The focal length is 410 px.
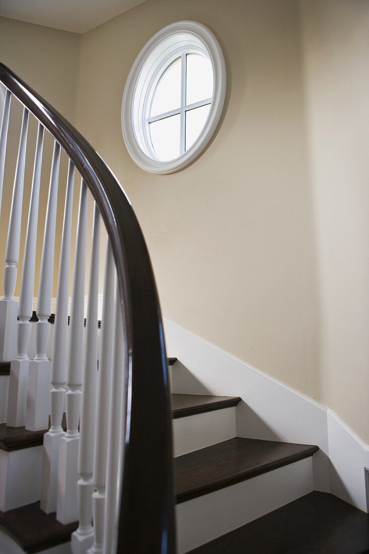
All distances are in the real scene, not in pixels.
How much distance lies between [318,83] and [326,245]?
0.79 meters

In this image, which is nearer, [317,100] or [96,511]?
[96,511]

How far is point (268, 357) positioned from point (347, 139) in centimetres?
105

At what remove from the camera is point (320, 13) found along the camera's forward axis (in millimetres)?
1949

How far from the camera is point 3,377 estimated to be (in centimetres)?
132

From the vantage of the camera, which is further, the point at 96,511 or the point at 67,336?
the point at 67,336

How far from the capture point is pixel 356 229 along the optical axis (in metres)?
1.63

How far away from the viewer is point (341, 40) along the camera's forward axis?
1751mm

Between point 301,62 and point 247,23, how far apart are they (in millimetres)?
504

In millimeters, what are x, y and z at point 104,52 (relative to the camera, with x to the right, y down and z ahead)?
(-614, -1731, 3133)

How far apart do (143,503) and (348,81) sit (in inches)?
69.9

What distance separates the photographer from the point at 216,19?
254cm

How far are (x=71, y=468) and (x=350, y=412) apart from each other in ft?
3.67

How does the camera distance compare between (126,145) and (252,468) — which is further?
(126,145)

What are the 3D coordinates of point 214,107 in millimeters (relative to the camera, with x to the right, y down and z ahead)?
(177, -1012, 2418)

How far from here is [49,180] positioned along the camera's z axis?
114 inches

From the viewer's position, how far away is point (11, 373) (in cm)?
129

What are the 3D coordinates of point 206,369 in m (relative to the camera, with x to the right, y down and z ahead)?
(0.12, 0.49, 2.13)

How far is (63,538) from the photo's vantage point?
3.31 ft

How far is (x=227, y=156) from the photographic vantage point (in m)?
2.33

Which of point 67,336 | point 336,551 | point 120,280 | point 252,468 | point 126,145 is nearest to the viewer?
point 120,280

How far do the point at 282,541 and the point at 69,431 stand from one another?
765mm

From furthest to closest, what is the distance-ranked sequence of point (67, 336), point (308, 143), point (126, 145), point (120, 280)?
1. point (126, 145)
2. point (308, 143)
3. point (67, 336)
4. point (120, 280)
